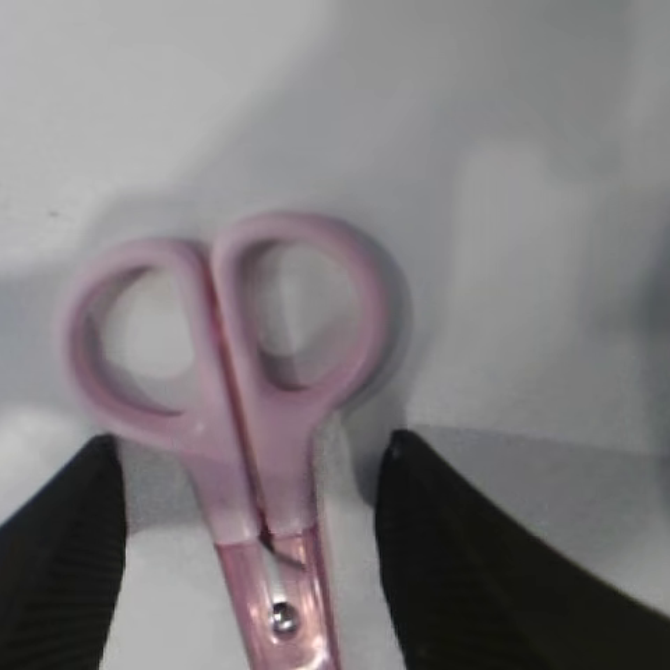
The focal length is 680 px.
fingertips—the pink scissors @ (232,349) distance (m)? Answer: 0.021 m.
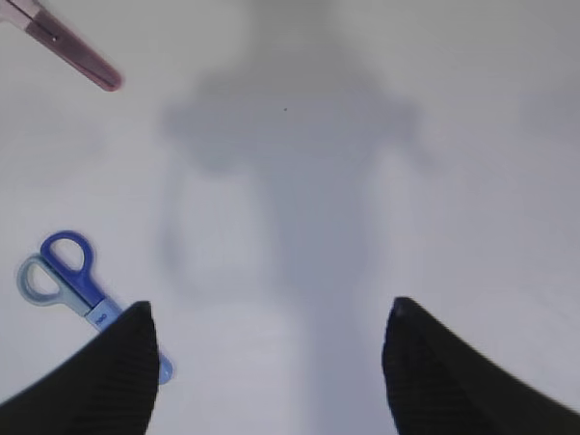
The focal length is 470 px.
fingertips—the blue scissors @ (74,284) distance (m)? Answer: 0.231 m.
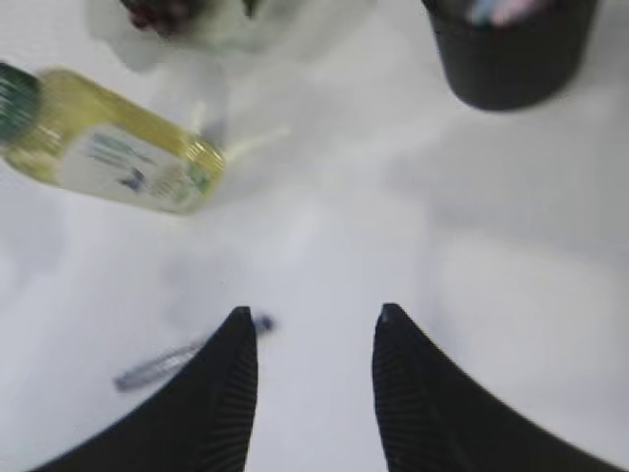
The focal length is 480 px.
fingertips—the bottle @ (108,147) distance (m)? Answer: 0.200 m.
